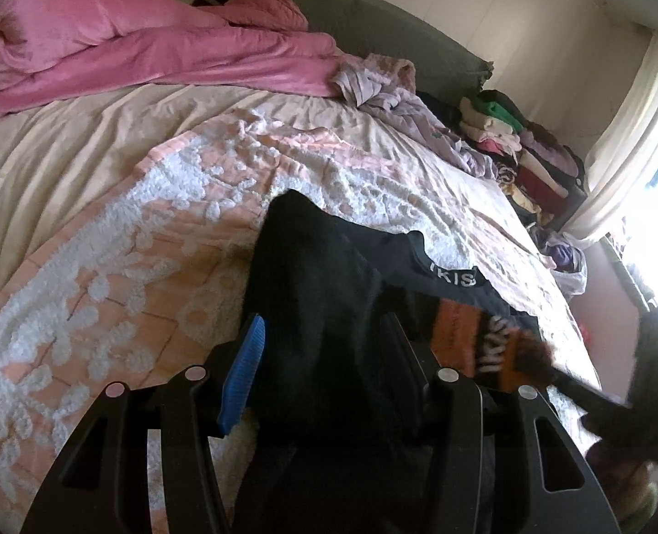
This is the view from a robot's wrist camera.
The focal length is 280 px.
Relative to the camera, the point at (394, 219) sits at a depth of 40.0 centimetres.
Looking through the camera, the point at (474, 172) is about 88.8 centimetres away.
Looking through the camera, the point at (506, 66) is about 150.4 centimetres away.
